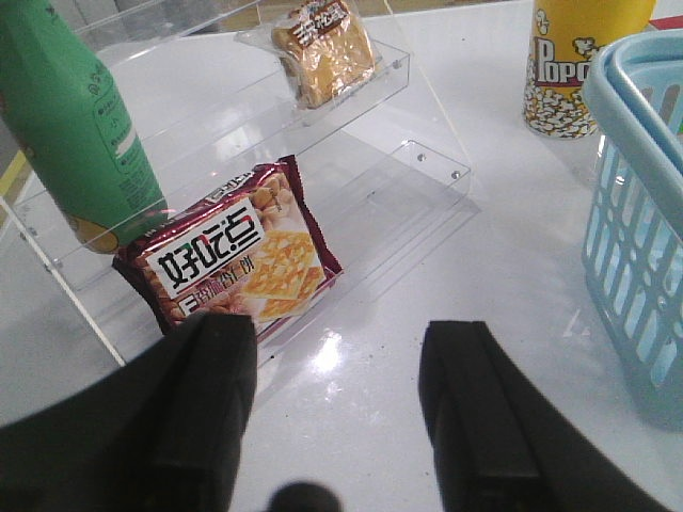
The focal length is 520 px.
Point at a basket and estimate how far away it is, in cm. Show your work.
Location: (636, 282)
Edges: (632, 36), (632, 392)
Apparent size = 392 - 36 = 356 px
Real size ~ 24.2 cm
Distance = focal length * real size / apparent size = 520 * 24.2 / 356 = 35.3 cm
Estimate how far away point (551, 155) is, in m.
0.559
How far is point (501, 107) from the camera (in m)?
0.629
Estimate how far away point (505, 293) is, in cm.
44.0
